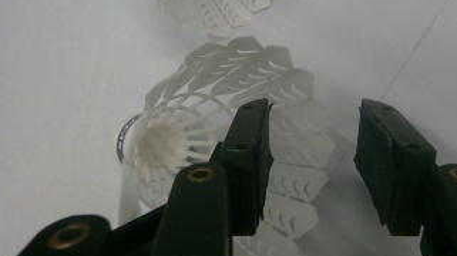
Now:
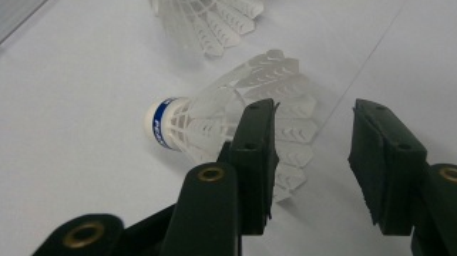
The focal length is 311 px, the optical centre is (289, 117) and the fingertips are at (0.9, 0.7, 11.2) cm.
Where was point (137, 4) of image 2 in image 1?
out of view
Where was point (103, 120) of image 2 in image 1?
[82, 111]
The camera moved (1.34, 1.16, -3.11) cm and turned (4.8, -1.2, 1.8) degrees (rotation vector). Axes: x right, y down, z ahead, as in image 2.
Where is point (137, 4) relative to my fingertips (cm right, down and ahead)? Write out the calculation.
Match in image 1: out of view, so can't triangulate
Depth by eye ≈ 22.0 cm
Right of the camera ≈ -10.9 cm
Down from the camera ≈ -8.1 cm
Offset = (right, down, depth) − fingertips = (-10.9, -8.1, 22.0) − (0.9, 0.7, 11.2) = (-11.8, -8.8, 10.8) cm
Would the fingertips close on that exact spot? no
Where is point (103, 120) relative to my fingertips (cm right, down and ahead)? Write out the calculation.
Match in image 1: (82, 111)
Lens distortion: small
Corrected for the turn = (82, 111) rotated by (-4.8, 1.2, -1.8) degrees = (91, 143)
Parallax in y = 143 − 120 = 23 px
Pixels from centre = 143 − 117 = 26 px
Depth = (focal length × move down − pixels from centre × move ahead) ÷ parallax = (311 × 1.16 − 26 × (-3.11)) ÷ 23 = (360.76 − (-80.86)) ÷ 23 = 441.62 ÷ 23 = 19.2 cm
Right of the camera = (x − centre x) × depth ÷ focal length = (103 − 289) × 19.2 ÷ 311 = -11.5 cm
Down from the camera = (y − centre y) × depth ÷ focal length = (120 − 117) × 19.2 ÷ 311 = 0.2 cm
Offset = (right, down, depth) − fingertips = (-11.5, 0.2, 19.2) − (0.9, 0.7, 11.2) = (-12.4, -0.5, 8.0) cm
Would the fingertips close on that exact spot? no
